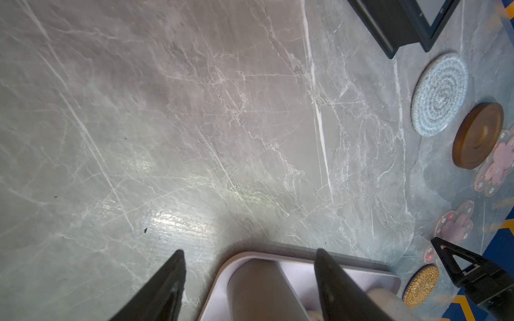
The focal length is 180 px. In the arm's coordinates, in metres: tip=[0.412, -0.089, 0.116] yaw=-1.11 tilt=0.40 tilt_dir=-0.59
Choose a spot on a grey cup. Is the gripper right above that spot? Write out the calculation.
Grey cup: pixel (258, 291)
Where the gripper would land: (218, 183)
Gap right in the image: about 0.030 m
Gap up in the image: about -0.108 m
Image right, in the arm's axes = (cos(yaw), sin(yaw)) = (cos(-1.11), sin(-1.11)) = (0.445, -0.896)
Image up, in the arm's axes = (-sin(yaw), cos(yaw)) = (0.896, 0.445)
Move = gap right * image right + gap up * image up = 0.030 * (0.445, -0.896) + (-0.108) * (0.896, 0.445) = (-0.083, -0.075) m
Goal = tip + move = (0.412, -0.089) + (-0.083, -0.075) = (0.329, -0.164) m
Length of the move = sqrt((-0.083)^2 + (-0.075)^2) = 0.112 m
Lined up (within 0.02 m)? 0.112 >= 0.02, so no
